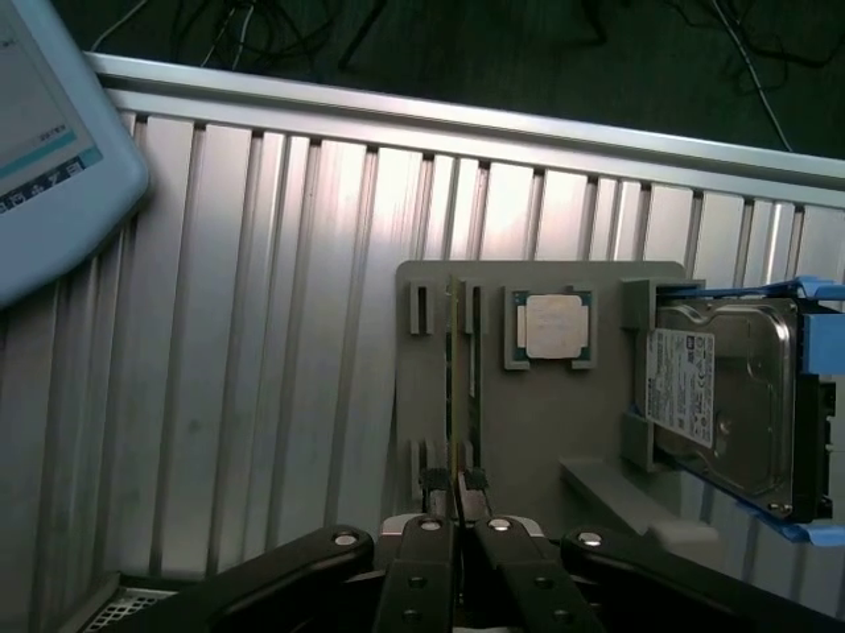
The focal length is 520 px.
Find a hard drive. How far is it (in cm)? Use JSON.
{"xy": [734, 409], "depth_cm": 25.7}
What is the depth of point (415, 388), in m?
0.361
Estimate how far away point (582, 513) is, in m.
0.370
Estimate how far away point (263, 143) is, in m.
0.359
